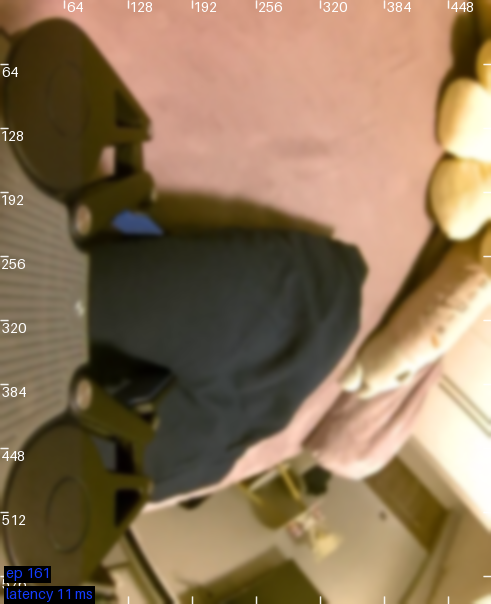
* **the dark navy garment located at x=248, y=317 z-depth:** 15.8 centimeters.
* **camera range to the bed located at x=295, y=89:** 19.3 centimeters.
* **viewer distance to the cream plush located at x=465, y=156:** 34.9 centimeters.
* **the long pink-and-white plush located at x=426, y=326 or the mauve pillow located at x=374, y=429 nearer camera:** The long pink-and-white plush.
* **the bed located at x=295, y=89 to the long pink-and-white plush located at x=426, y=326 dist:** 51.8 centimeters.
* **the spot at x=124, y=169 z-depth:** 8.6 centimeters.
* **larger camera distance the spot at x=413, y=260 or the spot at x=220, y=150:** The spot at x=413, y=260.
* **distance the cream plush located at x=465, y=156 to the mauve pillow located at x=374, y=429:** 71.0 centimeters.
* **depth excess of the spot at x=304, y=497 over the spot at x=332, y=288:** 184.3 centimeters.
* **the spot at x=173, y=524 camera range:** 154.5 centimeters.
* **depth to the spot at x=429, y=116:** 30.5 centimeters.
